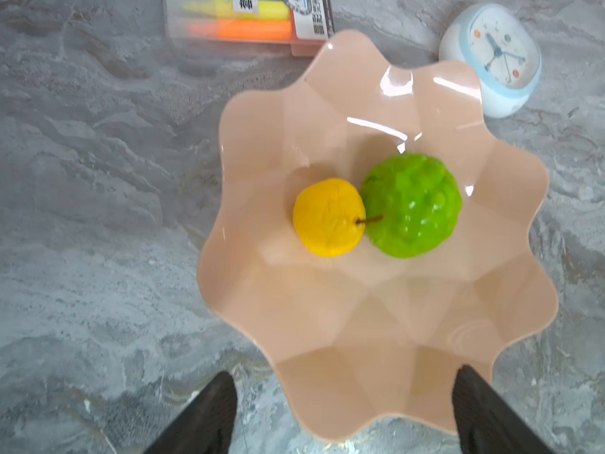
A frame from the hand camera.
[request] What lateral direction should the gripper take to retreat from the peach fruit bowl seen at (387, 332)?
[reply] Left
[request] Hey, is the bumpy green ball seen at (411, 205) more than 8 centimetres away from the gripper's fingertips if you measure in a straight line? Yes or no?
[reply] Yes
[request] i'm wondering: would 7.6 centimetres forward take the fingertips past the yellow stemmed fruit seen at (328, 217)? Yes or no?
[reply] No
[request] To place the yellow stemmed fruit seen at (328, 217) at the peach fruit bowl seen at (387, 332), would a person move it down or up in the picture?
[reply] Down
